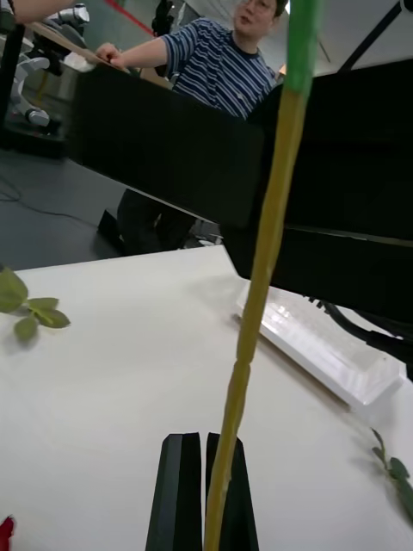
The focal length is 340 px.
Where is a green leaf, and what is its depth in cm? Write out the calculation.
Location: (25, 330)
Edges: (20, 320), (32, 337)
Span in the image = √((32 − 20)² + (337 − 320)²) = 21 px
Real span ≈ 2.6 cm
Depth = focal length × real span / span in the image = 340 × 2.6 / 21 = 42.1 cm
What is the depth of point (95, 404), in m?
0.40
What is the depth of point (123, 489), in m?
0.34
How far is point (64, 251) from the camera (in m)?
2.11
